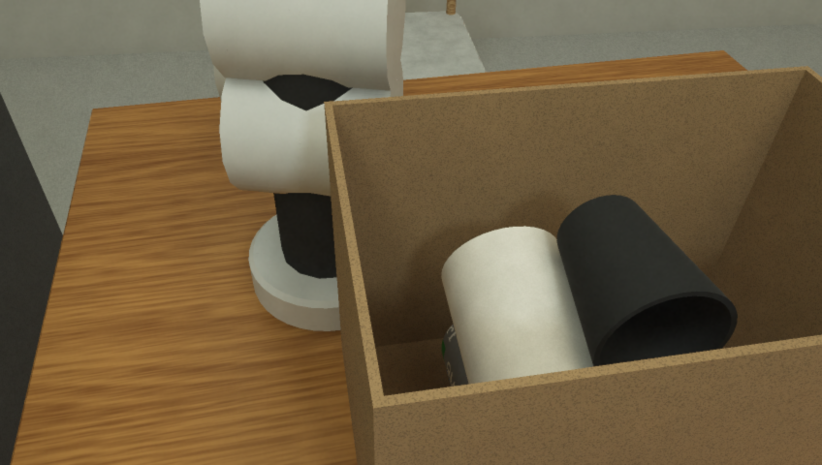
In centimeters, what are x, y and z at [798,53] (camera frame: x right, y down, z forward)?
(164.5, -76.0, 286.2)

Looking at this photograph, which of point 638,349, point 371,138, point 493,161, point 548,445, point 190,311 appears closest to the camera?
point 548,445

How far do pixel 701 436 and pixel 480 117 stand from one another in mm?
206

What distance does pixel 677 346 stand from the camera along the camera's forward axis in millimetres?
344

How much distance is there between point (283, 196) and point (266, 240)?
8.5cm

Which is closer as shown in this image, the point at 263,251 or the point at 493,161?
the point at 493,161

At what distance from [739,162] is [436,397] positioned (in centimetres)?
32.8

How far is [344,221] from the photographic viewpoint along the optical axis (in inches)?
11.83

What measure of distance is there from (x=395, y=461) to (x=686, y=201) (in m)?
0.316

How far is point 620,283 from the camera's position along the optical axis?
12.19 inches

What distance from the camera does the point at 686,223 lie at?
0.490 metres

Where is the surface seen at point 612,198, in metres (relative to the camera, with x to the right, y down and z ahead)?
(0.107, -0.018, 0.357)

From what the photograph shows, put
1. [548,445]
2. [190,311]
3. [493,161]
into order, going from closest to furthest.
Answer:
[548,445], [493,161], [190,311]

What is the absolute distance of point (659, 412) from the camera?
267 millimetres

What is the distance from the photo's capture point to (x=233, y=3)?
1.263ft

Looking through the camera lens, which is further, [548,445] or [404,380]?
[404,380]

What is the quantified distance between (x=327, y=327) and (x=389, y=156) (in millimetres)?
181

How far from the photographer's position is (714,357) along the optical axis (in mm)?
249

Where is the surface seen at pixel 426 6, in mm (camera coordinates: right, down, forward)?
(66, -931, 2771)

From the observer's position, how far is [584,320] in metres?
0.327

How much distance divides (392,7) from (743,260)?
1.027 ft

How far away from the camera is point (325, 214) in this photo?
19.14 inches

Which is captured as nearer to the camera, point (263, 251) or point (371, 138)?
point (371, 138)
